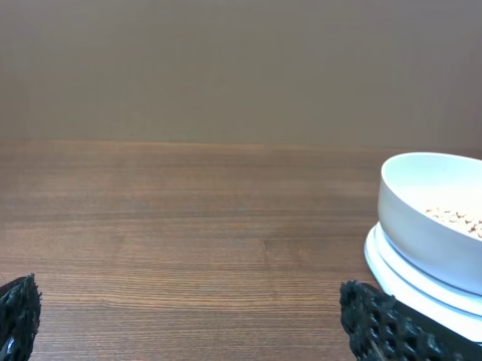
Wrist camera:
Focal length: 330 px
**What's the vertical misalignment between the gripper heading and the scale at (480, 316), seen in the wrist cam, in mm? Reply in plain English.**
Target offset 143 mm down.

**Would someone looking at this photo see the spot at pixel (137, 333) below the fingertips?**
Yes.

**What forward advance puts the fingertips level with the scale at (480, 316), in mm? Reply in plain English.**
118 mm from the fingertips.

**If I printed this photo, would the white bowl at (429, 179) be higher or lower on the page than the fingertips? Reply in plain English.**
In the photo, the white bowl at (429, 179) appears higher than the fingertips.

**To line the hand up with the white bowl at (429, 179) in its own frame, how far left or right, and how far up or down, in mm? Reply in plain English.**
Move the gripper 256 mm right and 85 mm down.

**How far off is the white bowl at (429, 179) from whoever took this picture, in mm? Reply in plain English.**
Roughly 359 mm from the viewpoint.

